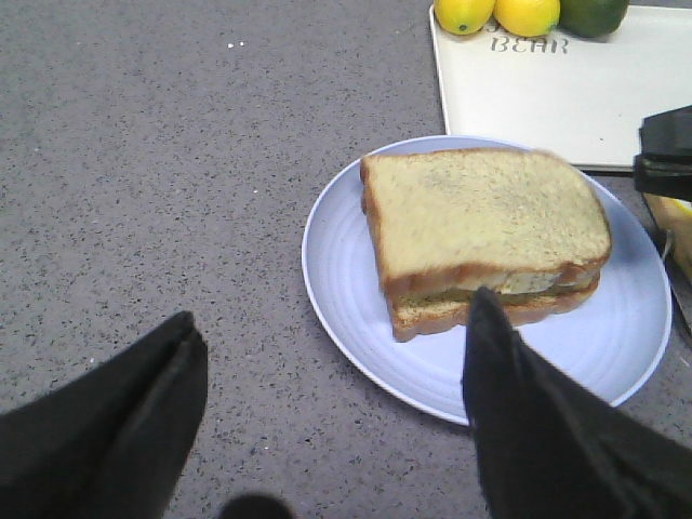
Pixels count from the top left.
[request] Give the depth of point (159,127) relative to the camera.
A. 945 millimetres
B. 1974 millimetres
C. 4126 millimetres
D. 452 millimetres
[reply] D
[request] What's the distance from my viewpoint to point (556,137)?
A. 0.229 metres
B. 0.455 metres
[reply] B
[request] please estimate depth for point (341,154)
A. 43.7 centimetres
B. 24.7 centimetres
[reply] A
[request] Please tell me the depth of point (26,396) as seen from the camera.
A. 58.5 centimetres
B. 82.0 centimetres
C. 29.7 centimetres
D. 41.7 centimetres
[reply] C
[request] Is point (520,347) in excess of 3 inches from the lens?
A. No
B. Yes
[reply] B
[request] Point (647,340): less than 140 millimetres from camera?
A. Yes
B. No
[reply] B
